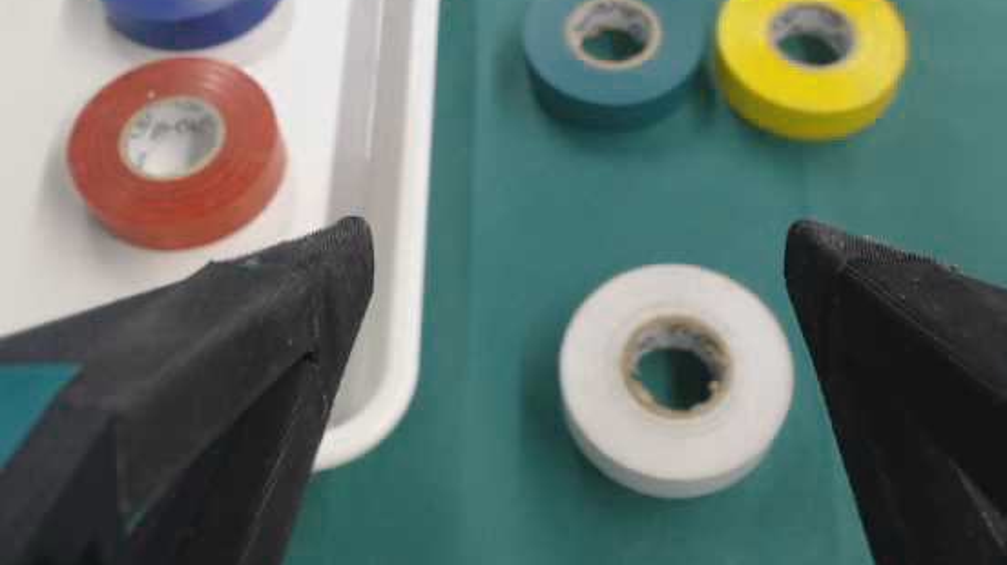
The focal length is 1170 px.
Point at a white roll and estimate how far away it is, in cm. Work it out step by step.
Position in the image: (659, 451)
Opposite edges: (560, 380), (792, 380)
Span in the image = 792 - 560 = 232 px
Physical span ≈ 7.6 cm
Distance = focal length * physical span / span in the image = 1170 * 7.6 / 232 = 38.3 cm
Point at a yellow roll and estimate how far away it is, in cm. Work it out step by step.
Position in the image: (796, 97)
Opposite edges: (719, 52), (907, 52)
Span in the image = 907 - 719 = 188 px
Physical span ≈ 7.4 cm
Distance = focal length * physical span / span in the image = 1170 * 7.4 / 188 = 46.1 cm
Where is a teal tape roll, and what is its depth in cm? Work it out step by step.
Position in the image: (593, 88)
Opposite edges: (526, 48), (701, 48)
Span in the image = 701 - 526 = 175 px
Physical span ≈ 6.9 cm
Distance = focal length * physical span / span in the image = 1170 * 6.9 / 175 = 46.1 cm
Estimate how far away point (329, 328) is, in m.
0.147
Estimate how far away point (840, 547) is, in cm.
37.7
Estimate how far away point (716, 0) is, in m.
0.501
